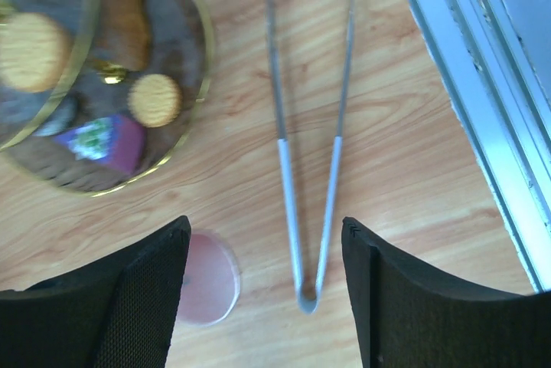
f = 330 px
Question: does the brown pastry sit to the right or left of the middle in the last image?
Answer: left

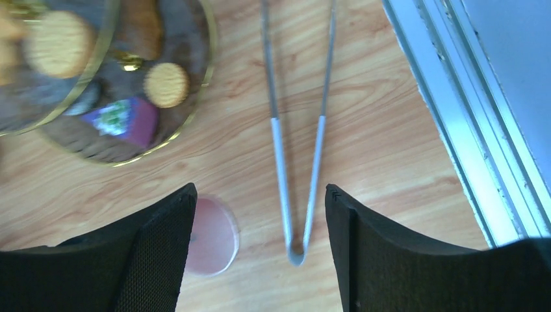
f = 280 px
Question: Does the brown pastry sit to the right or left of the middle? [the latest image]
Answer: left

